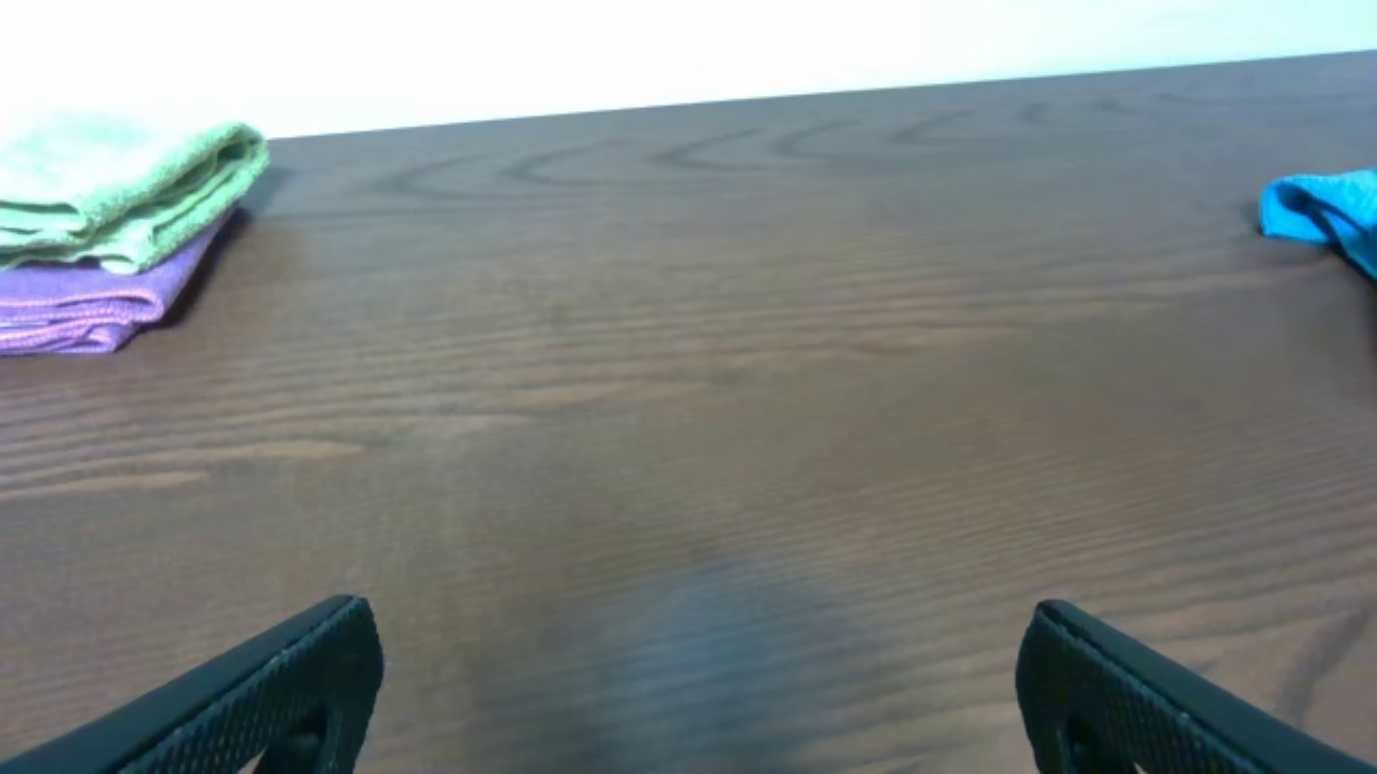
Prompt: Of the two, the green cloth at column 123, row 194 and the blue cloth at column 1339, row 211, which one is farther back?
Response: the blue cloth

